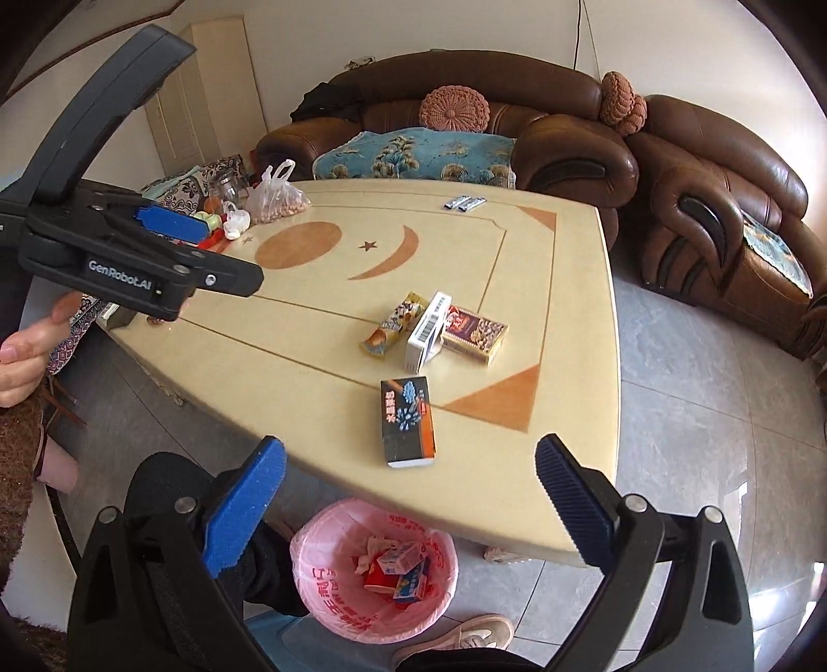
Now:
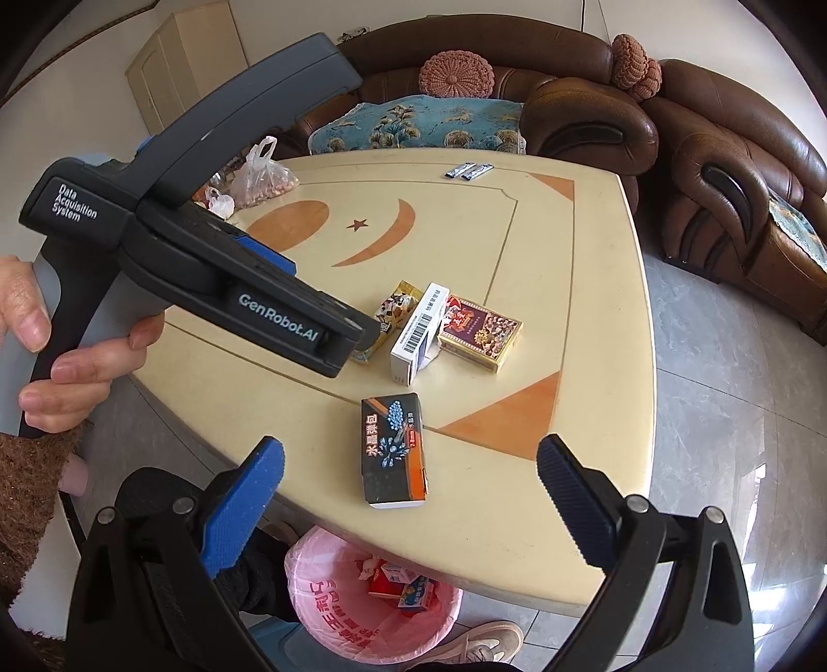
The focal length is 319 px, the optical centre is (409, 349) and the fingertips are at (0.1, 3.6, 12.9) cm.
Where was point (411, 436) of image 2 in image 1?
[422, 407]
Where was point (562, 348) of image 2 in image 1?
[541, 346]
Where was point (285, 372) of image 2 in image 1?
[309, 363]
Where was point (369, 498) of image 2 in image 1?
[388, 457]
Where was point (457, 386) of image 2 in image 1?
[457, 373]
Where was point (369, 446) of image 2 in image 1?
[388, 415]
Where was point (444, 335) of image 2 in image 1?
[446, 334]
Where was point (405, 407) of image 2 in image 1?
[417, 385]
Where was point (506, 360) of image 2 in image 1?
[496, 354]
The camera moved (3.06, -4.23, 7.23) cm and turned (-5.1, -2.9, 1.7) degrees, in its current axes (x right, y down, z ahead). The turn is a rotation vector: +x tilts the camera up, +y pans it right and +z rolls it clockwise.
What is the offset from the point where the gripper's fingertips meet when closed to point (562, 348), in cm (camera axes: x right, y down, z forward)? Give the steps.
Same point in image 1: (541, 346)
Lens distortion: small
Corrected for the turn = (541, 346) rotated by (5.1, 2.9, -1.7) degrees = (561, 313)
Shift in y = 313 - 348 = -35 px
Pixels from centre = 313 - 349 = -36 px
Depth = (focal length * move down - pixels from centre * move ahead) / shift = (319 * (-4.23) - (-36) * 7.23) / (-35) = (-1349.37 - (-260.28)) / (-35) = -1089.09 / (-35) = 31.1 cm
Right of the camera ~ 16.2 cm
Down from the camera ~ -0.1 cm
From the fingertips = (right, down, depth) - fingertips = (16.2, -0.1, 31.1) - (0.1, 3.6, 12.9) = (16.1, -3.7, 18.2) cm
Between the fingers? no
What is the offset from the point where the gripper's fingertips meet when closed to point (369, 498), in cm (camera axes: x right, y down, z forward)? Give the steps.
Same point in image 1: (388, 457)
Lens distortion: too large to triangulate
Depth by eye ~ 23.7 cm
Right of the camera ~ -3.2 cm
Down from the camera ~ 12.1 cm
From the fingertips = (right, down, depth) - fingertips = (-3.2, 12.1, 23.7) - (0.1, 3.6, 12.9) = (-3.3, 8.5, 10.8) cm
Between the fingers? no
